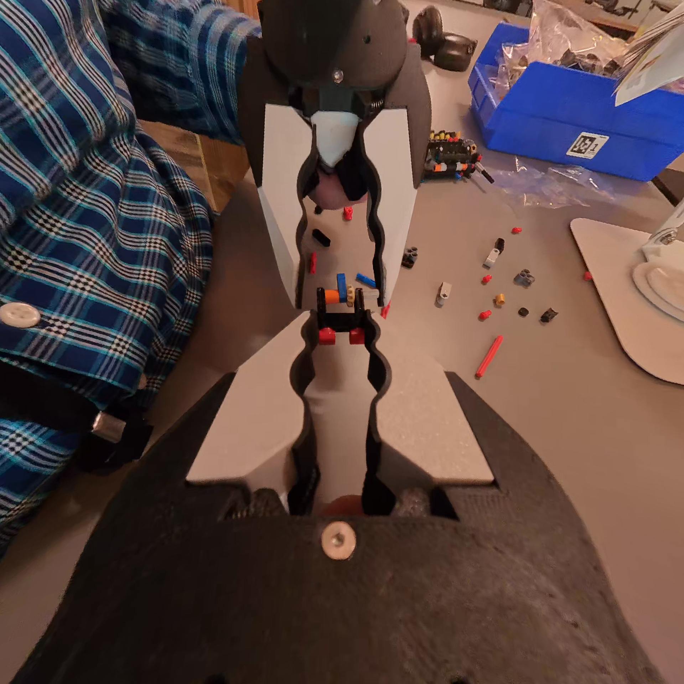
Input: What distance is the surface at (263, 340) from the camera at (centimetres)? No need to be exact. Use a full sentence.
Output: From the lens, the surface at (263, 340) is about 20 cm away.
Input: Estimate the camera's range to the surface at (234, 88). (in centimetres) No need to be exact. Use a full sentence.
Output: Measured from the camera, the surface at (234, 88) is 22 cm away.
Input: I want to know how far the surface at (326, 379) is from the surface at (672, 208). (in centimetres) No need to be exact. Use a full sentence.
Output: distance from the surface at (326, 379) to the surface at (672, 208) is roughly 57 cm
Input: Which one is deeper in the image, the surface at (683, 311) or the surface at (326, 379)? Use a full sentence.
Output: For the surface at (326, 379) versus the surface at (683, 311), the deeper object is the surface at (683, 311).
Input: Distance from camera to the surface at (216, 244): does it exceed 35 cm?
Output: no
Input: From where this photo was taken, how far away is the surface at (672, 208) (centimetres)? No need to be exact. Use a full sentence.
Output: The camera sees the surface at (672, 208) at a depth of 41 cm.
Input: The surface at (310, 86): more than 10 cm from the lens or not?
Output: yes
